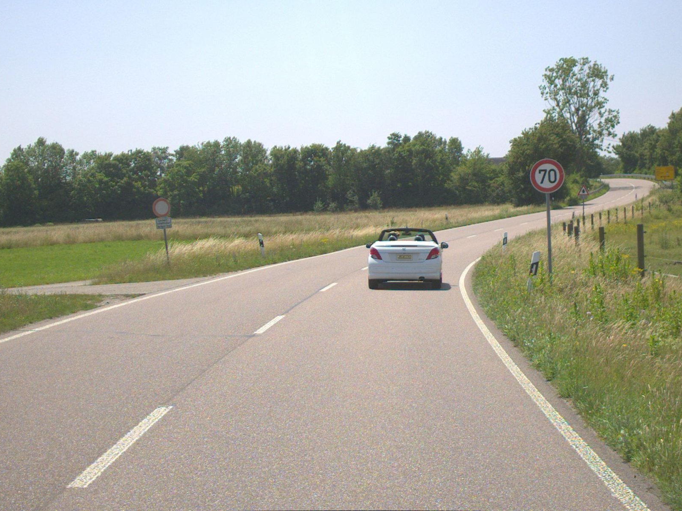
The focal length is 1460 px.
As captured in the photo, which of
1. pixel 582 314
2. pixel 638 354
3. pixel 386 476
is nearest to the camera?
pixel 386 476

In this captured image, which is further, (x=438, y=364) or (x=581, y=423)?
(x=438, y=364)

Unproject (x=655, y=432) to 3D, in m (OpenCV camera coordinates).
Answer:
(2.18, 1.22, 10.11)

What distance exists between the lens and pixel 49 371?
15541mm

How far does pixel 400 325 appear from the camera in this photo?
22.1 m

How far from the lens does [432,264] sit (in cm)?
3221

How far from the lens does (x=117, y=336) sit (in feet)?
65.2

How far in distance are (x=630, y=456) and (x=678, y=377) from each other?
2.10 metres

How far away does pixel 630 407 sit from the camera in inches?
444

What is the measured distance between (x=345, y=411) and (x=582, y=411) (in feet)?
6.53

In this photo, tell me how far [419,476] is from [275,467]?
0.97 meters

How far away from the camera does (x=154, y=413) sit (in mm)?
12193

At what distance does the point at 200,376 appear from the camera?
49.0ft

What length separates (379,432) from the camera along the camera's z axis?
35.9 feet

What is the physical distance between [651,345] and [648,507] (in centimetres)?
729

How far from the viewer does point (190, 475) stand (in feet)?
29.9

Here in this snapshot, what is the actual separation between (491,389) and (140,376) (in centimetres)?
366

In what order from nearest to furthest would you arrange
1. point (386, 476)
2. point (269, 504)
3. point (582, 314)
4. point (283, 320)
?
point (269, 504) < point (386, 476) < point (582, 314) < point (283, 320)

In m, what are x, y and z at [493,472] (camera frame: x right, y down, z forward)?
(0.96, 1.36, 9.20)

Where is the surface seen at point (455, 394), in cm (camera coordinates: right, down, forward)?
(105, 127, 1335)

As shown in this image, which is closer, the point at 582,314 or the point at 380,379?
the point at 380,379

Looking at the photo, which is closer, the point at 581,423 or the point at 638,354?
the point at 581,423

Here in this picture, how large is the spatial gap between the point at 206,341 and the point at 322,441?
8.98 metres
